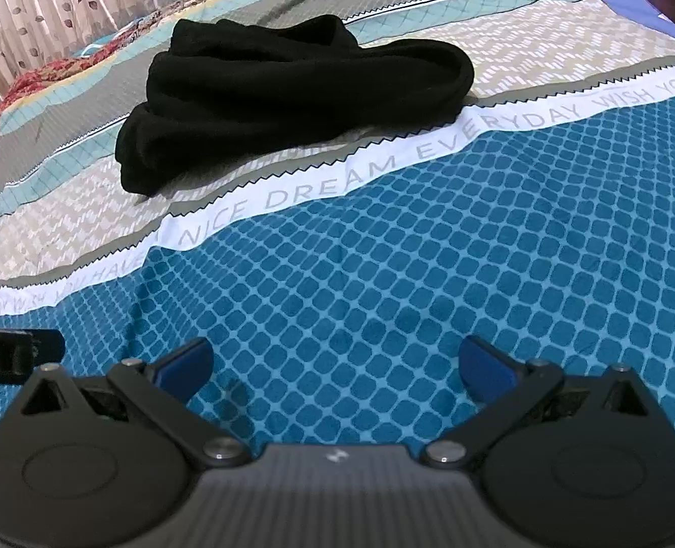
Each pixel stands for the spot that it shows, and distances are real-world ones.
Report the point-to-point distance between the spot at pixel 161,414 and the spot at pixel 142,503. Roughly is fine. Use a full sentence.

The straight-line distance between the spot at pixel 161,414 and the spot at pixel 142,503 is 26mm.

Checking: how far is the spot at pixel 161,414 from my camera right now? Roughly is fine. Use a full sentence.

The estimated depth of the spot at pixel 161,414 from the camera is 65mm.

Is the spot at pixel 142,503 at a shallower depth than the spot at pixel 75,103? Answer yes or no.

Yes.

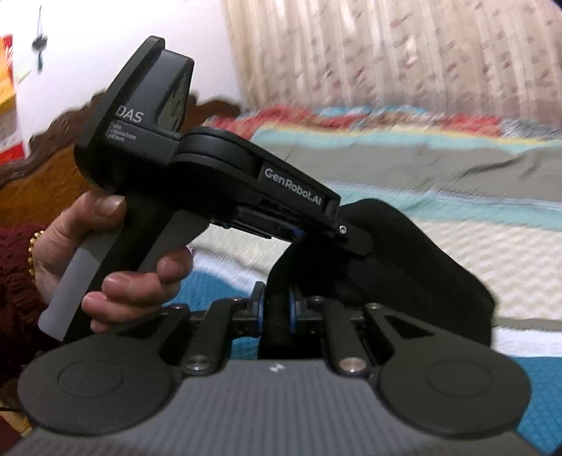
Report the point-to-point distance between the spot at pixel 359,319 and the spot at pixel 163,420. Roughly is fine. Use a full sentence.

The straight-line distance between the spot at pixel 359,319 and the spot at pixel 163,420 is 69mm.

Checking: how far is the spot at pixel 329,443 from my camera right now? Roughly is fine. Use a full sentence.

The estimated depth of the spot at pixel 329,443 from the camera is 33mm.

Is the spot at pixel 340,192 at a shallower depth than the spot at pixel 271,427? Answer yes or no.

No.

